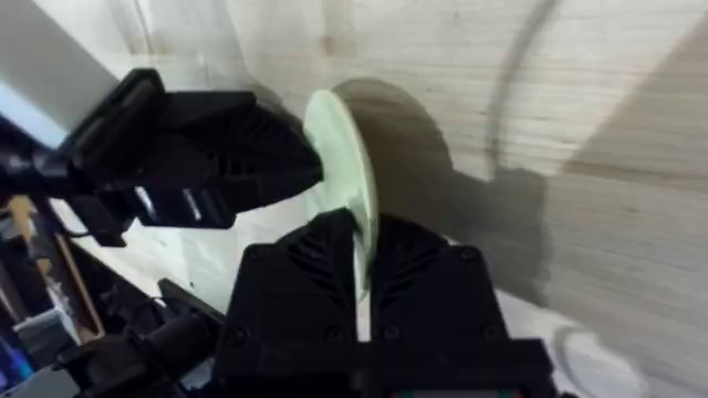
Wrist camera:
### Estimate the camera's range to pixel (685, 255). (Unit: meters)
0.154

### What's the distance between the plate at (340, 155) and pixel (322, 239)? (Unit: meters)
0.060

### Which is the far one, pixel (14, 255) or the plate at (340, 155)?
pixel (14, 255)

### How much distance separates the camera from pixel (146, 262)? (Unit: meters)
0.571

### Compare the depth of pixel (322, 239) and pixel (59, 278). Which is farther?
pixel (59, 278)

### does the camera sit more than 0.1 metres from pixel (554, 333)
Yes

